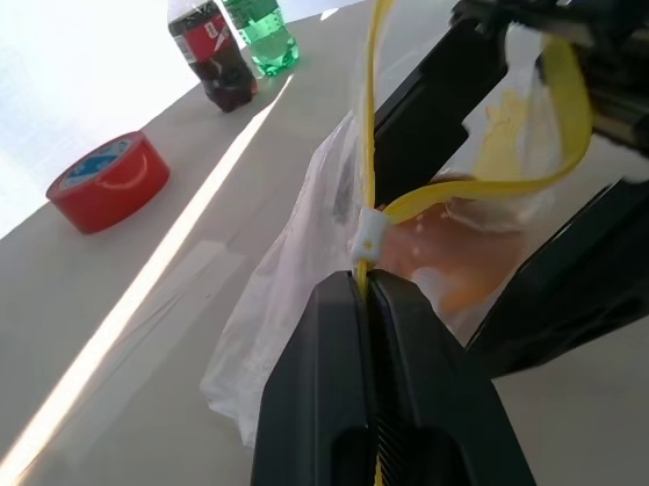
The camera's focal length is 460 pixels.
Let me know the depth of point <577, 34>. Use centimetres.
About 10.4 centimetres.
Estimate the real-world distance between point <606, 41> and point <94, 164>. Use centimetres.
About 50.1 centimetres apart.
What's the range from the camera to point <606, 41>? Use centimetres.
9.8 centimetres, roughly.
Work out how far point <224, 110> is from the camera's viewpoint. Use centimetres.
Looks like 60.0 centimetres.
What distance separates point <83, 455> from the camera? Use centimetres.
Roughly 22.9 centimetres from the viewpoint.
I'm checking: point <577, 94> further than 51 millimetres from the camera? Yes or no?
yes
